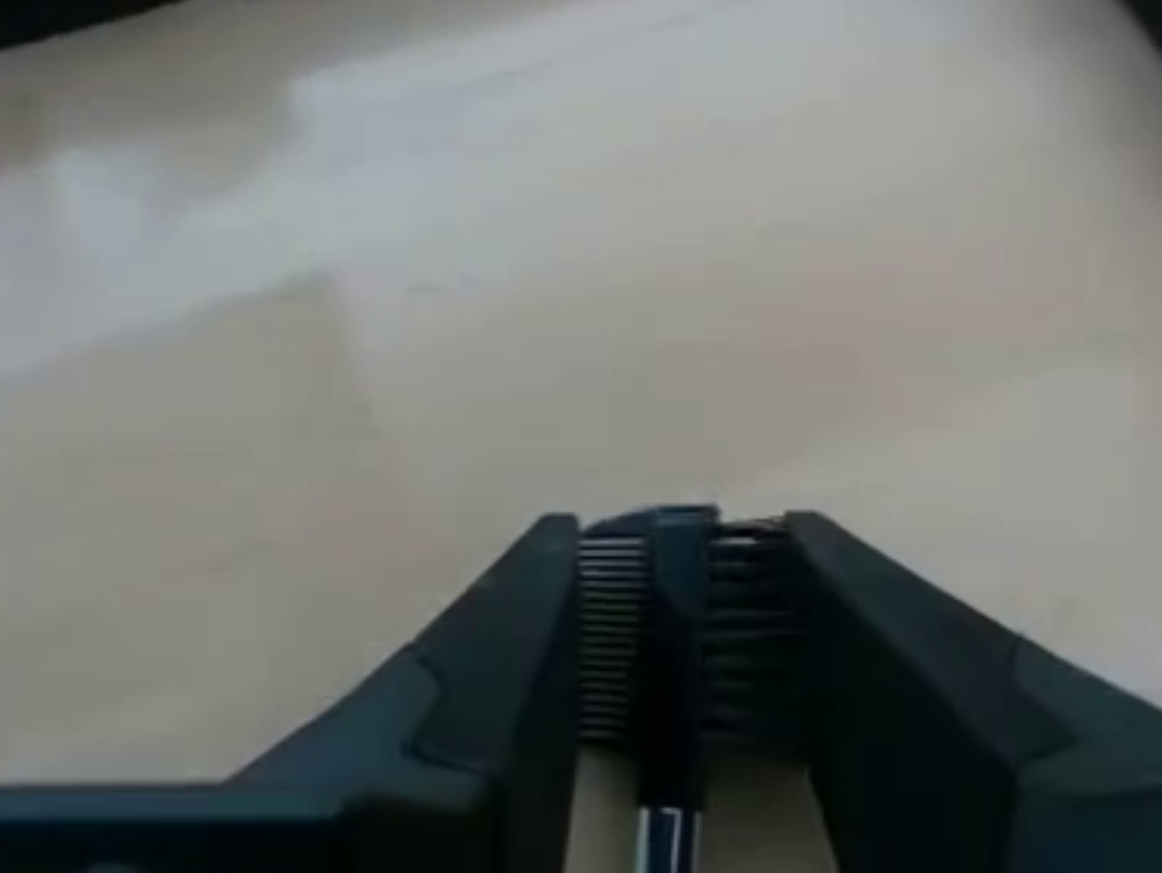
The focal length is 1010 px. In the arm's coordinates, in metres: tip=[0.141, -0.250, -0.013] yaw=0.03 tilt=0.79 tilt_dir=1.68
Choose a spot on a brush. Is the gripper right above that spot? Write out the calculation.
Brush: pixel (657, 775)
Going straight down, the gripper lands at: (698, 565)
Offset right in the picture ~ -0.006 m
Offset up in the picture ~ -0.022 m
Picture right, in the arm's axes = (cos(yaw), sin(yaw)) = (cos(0.03), sin(0.03)) = (1.000, 0.030)
Picture up, in the arm's axes = (-sin(yaw), cos(yaw)) = (-0.030, 1.000)
Move = offset right * picture right + offset up * picture up = -0.006 * (1.000, 0.030) + (-0.022) * (-0.030, 1.000) = (-0.005, -0.022) m
Target = tip + move = (0.141, -0.250) + (-0.005, -0.022) = (0.136, -0.272) m
Distance to move = sqrt((-0.005)**2 + (-0.022)**2) = 0.023 m
Lined up (within 0.02 m)? 0.023 >= 0.02, so no
